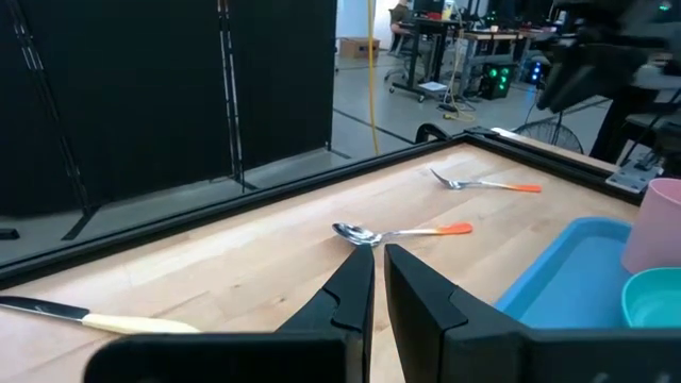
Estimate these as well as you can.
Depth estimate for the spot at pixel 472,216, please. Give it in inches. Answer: 20.1 in
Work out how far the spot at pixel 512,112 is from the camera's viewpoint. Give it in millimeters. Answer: 4250 mm
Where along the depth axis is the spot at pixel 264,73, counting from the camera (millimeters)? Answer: 2215 mm
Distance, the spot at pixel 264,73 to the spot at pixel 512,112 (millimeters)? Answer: 3314 mm
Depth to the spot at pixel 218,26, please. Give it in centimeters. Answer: 191.6 cm
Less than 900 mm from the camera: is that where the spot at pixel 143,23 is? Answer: no
